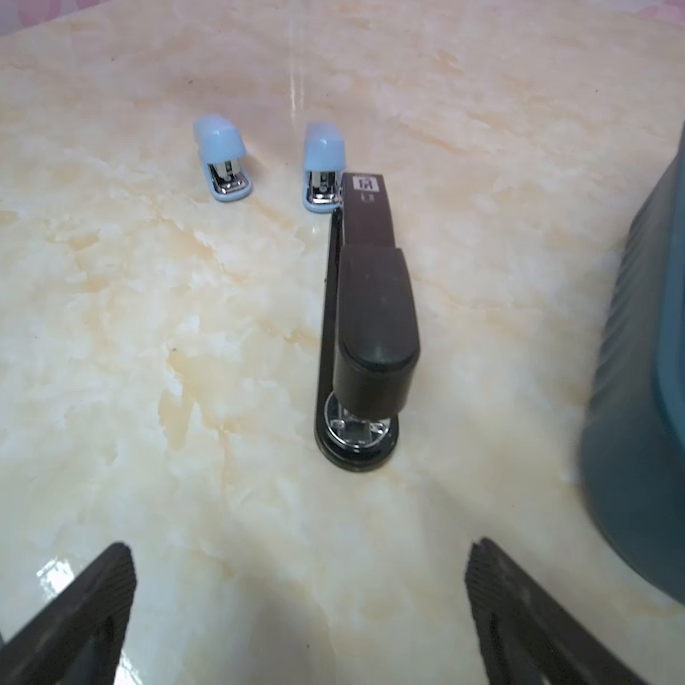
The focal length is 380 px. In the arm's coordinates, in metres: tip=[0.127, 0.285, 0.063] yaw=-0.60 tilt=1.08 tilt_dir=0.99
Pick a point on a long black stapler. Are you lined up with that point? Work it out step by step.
Long black stapler: pixel (370, 309)
Spot straight below the gripper: (300, 585)
Gap right in the picture ≈ 0.026 m
Gap up in the picture ≈ 0.070 m
Picture right, in the arm's axes = (cos(yaw), sin(yaw)) = (cos(-0.60), sin(-0.60)) = (0.825, -0.565)
Picture up, in the arm's axes = (-sin(yaw), cos(yaw)) = (0.565, 0.825)
Move = gap right × picture right + gap up × picture up = 0.026 × (0.825, -0.565) + 0.070 × (0.565, 0.825) = (0.061, 0.043) m
Target = tip + move = (0.127, 0.285) + (0.061, 0.043) = (0.188, 0.328) m
Distance to move = √(0.061² + 0.043²) = 0.075 m
Lined up (within 0.02 m)? 0.075 ≥ 0.02, so no
